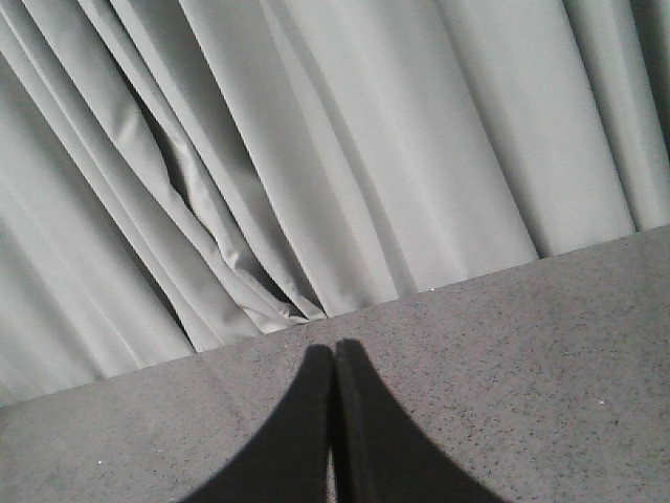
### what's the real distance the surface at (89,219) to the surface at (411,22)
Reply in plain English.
The surface at (411,22) lies at a distance from the surface at (89,219) of about 0.511 meters.

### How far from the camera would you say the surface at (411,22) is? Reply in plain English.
The estimated depth of the surface at (411,22) from the camera is 0.533 meters.

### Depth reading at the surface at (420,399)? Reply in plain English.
The z-distance from the camera to the surface at (420,399) is 0.506 meters.

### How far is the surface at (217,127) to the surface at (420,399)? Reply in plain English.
The direct distance between the surface at (217,127) and the surface at (420,399) works out to 0.390 meters.

